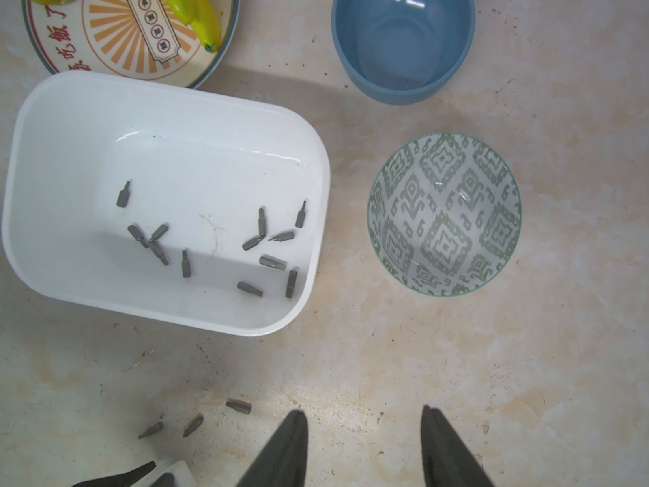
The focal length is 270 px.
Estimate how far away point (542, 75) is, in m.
0.262
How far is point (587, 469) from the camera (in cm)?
26.4
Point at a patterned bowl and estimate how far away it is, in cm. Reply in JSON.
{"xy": [445, 215], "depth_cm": 25.6}
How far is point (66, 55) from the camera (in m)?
0.255
